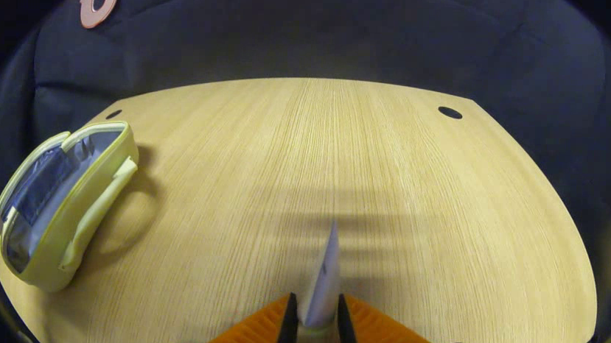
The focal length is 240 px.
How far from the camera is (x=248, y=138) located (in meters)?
0.350

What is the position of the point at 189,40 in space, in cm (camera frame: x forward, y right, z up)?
(44.7, -28.3, 37.4)

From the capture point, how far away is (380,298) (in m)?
0.163

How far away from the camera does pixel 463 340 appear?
0.386 feet

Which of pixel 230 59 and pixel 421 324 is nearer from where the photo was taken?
pixel 421 324

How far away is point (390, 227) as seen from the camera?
221mm

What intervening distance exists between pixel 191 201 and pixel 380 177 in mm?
226

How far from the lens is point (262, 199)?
25.3 centimetres

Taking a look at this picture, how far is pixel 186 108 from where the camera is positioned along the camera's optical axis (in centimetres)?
45.6

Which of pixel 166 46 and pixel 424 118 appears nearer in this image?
pixel 424 118

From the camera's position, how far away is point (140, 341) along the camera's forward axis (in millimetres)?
117

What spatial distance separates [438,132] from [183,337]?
1.571ft

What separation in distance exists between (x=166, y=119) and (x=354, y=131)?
0.374 m

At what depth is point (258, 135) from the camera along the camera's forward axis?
0.353 meters

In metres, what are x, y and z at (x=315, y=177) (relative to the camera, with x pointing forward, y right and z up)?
(0.280, 0.011, -0.007)

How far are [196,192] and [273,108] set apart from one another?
0.783ft

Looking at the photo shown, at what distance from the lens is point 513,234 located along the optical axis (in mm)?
201

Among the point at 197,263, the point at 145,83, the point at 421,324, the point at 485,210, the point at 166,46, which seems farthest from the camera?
the point at 145,83

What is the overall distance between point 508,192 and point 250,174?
37.1cm

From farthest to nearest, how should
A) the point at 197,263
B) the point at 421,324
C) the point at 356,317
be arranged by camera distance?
the point at 197,263 > the point at 421,324 > the point at 356,317

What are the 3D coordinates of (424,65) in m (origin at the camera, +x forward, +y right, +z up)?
(0.459, 0.274, 0.293)

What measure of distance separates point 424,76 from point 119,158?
624mm
